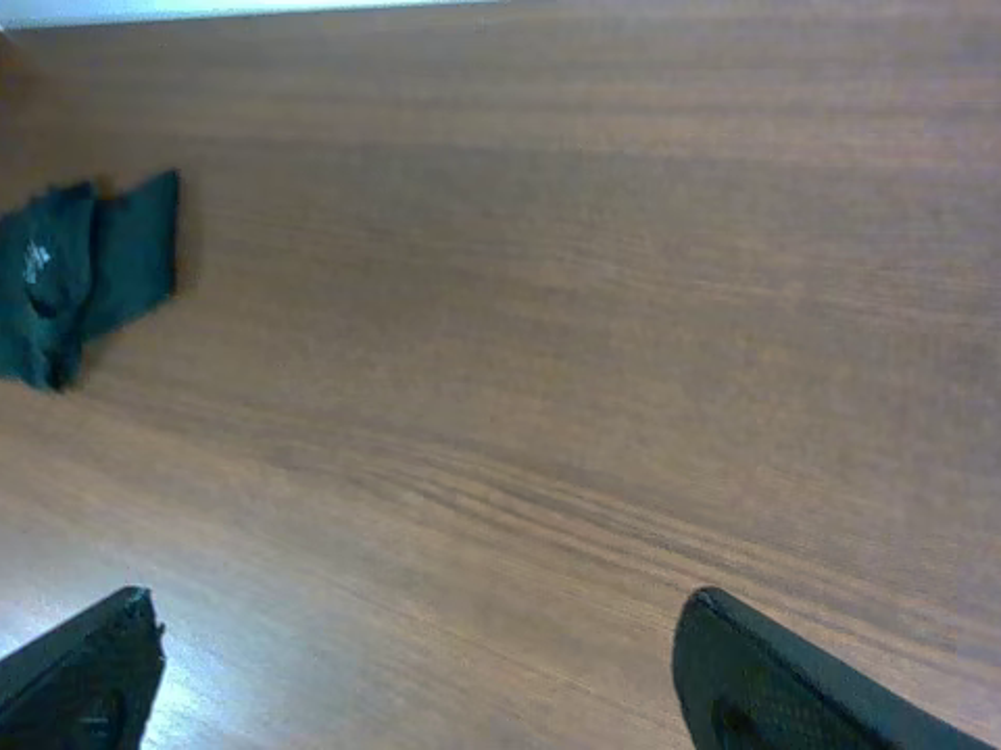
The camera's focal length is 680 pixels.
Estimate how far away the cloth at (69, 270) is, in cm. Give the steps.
True size: about 18.9 cm
Edge pixels: (65, 385), (73, 185)
Size in the image = sqrt((73 - 65)^2 + (385 - 185)^2) = 200 px
Depth = focal length * true size / size in the image = 680 * 18.9 / 200 = 64.3 cm
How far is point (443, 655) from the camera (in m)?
0.400
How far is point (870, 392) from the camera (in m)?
0.371
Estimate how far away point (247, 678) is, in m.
0.438
